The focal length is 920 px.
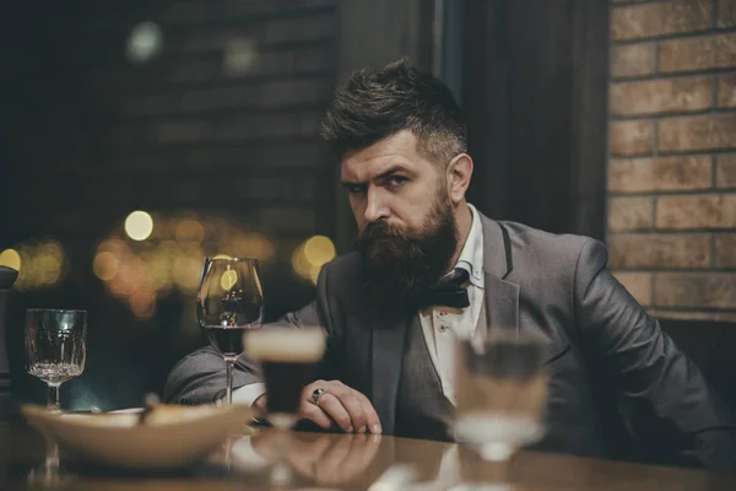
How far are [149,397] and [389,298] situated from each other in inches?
39.1

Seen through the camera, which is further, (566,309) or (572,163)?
(572,163)

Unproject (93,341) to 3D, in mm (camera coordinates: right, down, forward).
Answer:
(-987, 347, 3299)

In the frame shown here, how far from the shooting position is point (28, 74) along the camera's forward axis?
13.8 feet

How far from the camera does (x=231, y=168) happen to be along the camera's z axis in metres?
3.65

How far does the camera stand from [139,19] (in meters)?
3.92

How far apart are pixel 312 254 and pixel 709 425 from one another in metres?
1.75

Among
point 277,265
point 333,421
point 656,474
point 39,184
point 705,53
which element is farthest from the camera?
point 39,184

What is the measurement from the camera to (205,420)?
3.51 ft

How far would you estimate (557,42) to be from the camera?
2.58 m

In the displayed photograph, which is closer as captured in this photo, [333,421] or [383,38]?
[333,421]

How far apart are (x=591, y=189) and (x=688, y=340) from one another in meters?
0.59

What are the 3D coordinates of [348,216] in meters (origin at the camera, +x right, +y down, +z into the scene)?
(-0.06, -0.09, 2.88)

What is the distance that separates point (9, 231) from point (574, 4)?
9.18 ft

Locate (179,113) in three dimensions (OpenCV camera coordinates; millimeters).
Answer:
(-779, -545, 3791)

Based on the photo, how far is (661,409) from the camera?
1858mm

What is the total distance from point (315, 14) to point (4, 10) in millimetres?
1789

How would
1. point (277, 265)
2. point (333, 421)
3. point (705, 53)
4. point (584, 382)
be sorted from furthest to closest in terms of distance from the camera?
point (277, 265), point (705, 53), point (584, 382), point (333, 421)

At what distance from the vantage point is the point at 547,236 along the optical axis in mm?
2113

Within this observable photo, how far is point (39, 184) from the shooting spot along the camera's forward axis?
13.6 feet

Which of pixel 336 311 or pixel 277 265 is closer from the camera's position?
pixel 336 311

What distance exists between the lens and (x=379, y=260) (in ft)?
6.83

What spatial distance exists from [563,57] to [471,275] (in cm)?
80
